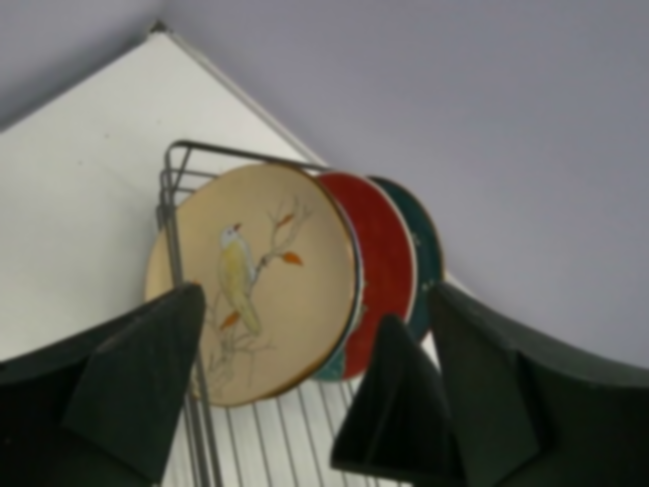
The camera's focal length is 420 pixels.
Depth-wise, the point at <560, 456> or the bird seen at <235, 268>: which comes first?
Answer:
the point at <560, 456>
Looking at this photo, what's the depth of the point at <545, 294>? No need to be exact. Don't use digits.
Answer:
seventy-nine centimetres
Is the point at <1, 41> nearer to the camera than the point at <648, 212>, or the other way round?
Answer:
the point at <1, 41>
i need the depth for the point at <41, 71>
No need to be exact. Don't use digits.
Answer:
forty-five centimetres
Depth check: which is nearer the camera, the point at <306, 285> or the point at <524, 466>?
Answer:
the point at <524, 466>
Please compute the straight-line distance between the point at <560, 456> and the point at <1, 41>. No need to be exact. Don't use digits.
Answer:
forty-nine centimetres
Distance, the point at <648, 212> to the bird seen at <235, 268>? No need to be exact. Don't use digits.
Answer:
sixty-two centimetres
